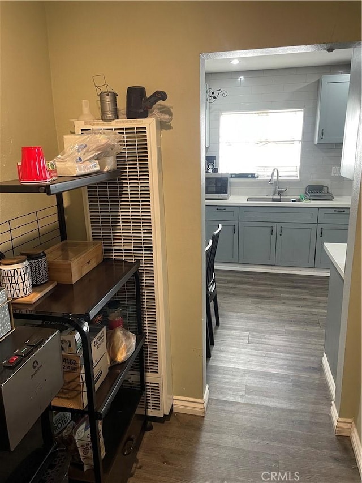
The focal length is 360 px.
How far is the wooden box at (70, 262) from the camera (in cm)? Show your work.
Opposite edges: (46, 258), (103, 258)
Actual size ≈ 25.3 cm
Apparent size = 103 - 46 = 57 px
Depth = focal length · actual size / apparent size = 360 · 25.3 / 57 = 159.8 cm
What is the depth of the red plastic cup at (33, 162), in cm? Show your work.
Opposite edges: (35, 146), (35, 183)
Actual size ≈ 12.5 cm
Apparent size = 183 - 146 = 37 px
Depth = focal length · actual size / apparent size = 360 · 12.5 / 37 = 121.6 cm
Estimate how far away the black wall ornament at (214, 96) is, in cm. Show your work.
Opposite edges: (206, 94), (227, 94)
Actual size ≈ 28.6 cm
Apparent size = 227 - 206 = 21 px
Depth = focal length · actual size / apparent size = 360 · 28.6 / 21 = 490.3 cm
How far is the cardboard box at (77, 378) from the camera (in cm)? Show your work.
Opposite edges: (51, 404), (106, 354)
Actual size ≈ 29.7 cm
Apparent size = √((106 - 51)² + (404 - 354)²) = 74 px
Depth = focal length · actual size / apparent size = 360 · 29.7 / 74 = 144.5 cm
